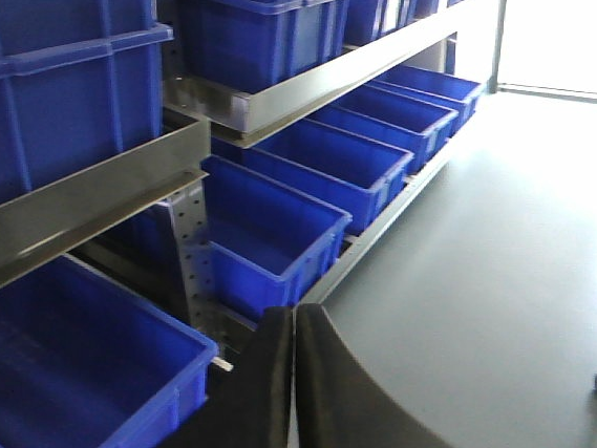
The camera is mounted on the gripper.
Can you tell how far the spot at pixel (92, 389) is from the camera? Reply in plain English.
Somewhere near 0.984 m.

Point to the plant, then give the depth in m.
I can't answer that: there isn't a plant in the photo.

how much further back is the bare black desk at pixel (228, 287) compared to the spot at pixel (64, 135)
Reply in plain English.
I can't spot any bare black desk.

